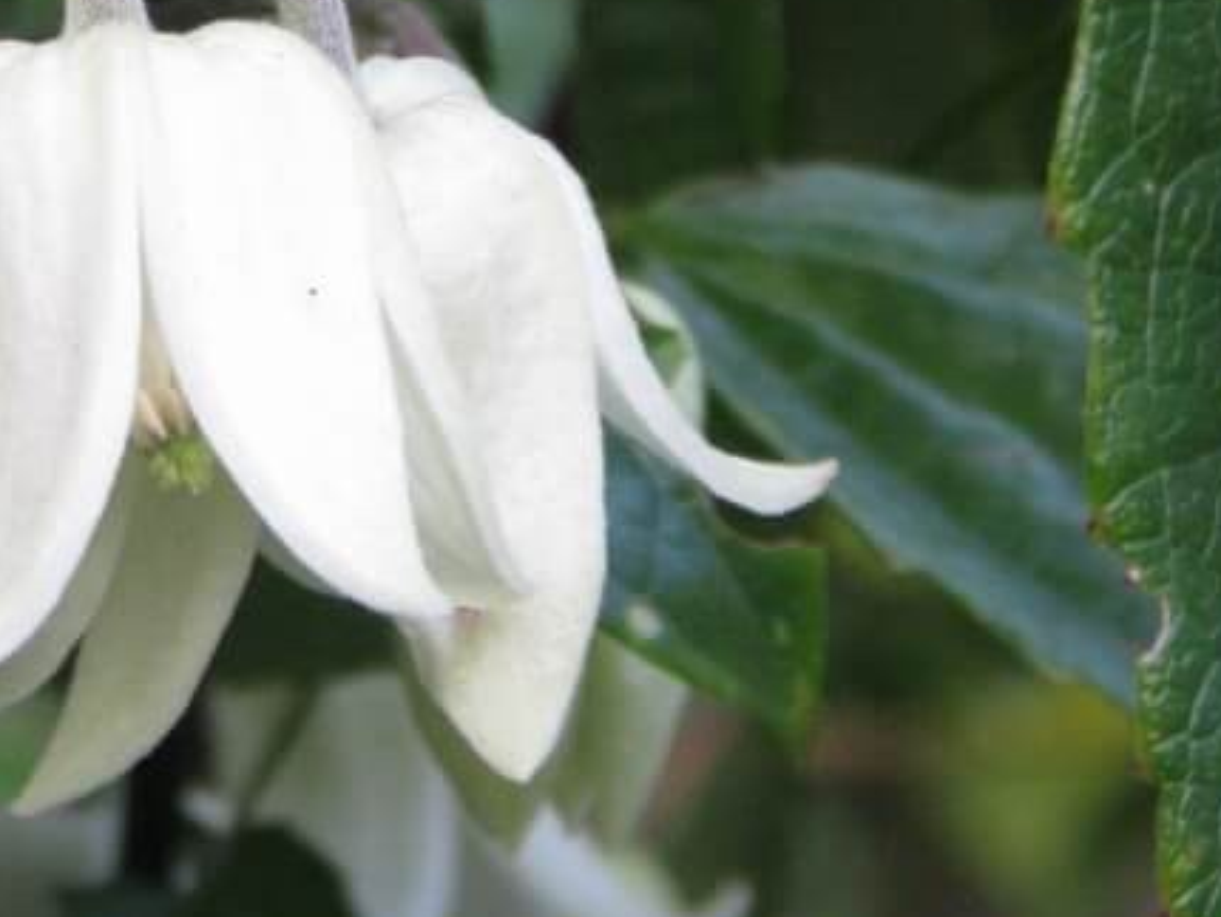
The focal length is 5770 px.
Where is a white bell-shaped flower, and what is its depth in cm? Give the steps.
Location: (151, 373)
Endpoints: (143, 26), (143, 753)
Span in pixels = 753 - 26 = 727 px
Real span ≈ 3.9 cm
Depth = focal length · real span / span in pixels = 5770 · 3.9 / 727 = 31.0 cm
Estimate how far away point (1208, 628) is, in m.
0.32
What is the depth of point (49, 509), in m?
0.30
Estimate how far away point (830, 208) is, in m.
0.43
